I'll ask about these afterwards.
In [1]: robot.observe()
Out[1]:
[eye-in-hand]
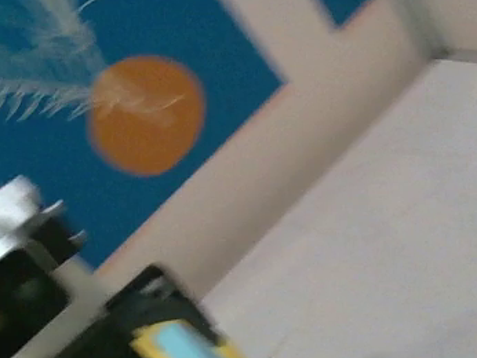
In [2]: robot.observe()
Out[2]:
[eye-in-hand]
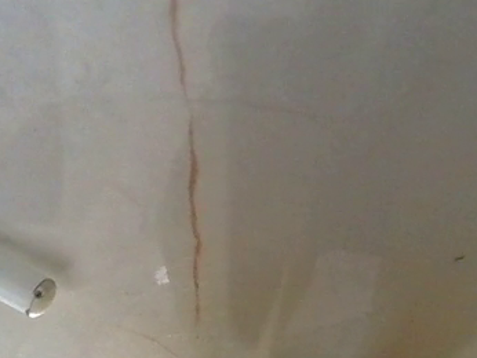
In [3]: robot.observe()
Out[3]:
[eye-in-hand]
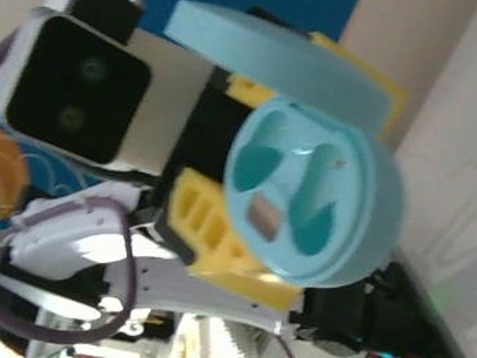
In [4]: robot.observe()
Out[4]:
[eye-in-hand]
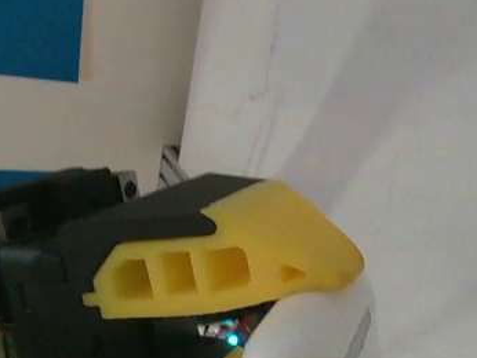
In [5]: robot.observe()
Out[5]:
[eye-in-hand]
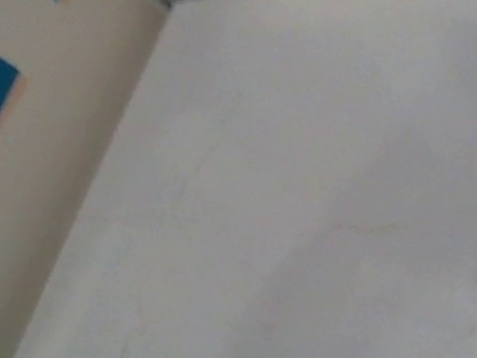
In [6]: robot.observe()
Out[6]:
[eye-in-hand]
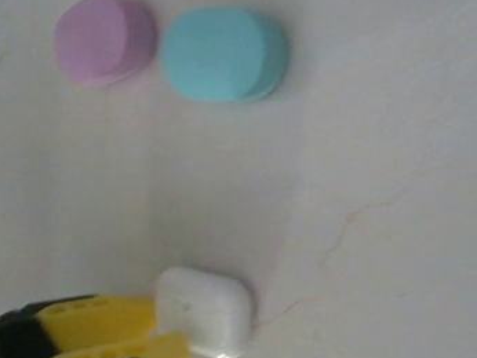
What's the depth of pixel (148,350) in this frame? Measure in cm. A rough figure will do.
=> 26
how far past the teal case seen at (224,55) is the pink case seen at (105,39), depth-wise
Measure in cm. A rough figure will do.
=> 4
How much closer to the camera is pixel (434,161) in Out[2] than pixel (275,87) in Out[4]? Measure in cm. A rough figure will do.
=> 45
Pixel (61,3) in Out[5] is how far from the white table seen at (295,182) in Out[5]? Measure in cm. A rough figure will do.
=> 44
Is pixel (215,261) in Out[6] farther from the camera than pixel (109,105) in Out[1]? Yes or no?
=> No.
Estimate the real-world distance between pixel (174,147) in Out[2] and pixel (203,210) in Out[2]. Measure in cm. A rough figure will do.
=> 1
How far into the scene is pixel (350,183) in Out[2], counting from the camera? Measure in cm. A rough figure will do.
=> 6
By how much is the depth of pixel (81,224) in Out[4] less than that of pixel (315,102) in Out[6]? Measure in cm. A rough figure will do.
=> 12
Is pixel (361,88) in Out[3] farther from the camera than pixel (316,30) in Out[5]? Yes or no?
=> No.
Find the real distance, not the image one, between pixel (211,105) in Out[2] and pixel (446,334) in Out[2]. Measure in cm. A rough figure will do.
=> 4
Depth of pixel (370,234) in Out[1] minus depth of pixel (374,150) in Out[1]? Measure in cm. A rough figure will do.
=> -12
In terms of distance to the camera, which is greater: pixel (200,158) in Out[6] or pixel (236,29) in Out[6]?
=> pixel (200,158) in Out[6]
